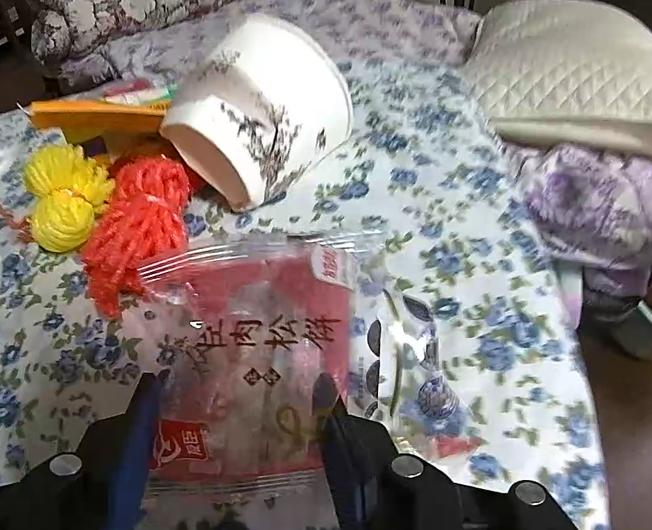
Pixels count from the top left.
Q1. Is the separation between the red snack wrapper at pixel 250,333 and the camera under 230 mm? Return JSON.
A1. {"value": true}

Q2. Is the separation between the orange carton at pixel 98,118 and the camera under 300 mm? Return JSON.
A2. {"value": true}

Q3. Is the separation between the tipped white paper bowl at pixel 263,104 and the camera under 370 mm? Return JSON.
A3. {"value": true}

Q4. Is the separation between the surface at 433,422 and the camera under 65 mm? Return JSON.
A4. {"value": false}

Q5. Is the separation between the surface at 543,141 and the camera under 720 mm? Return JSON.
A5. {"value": true}

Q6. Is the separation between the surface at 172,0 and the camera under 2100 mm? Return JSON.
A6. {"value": true}

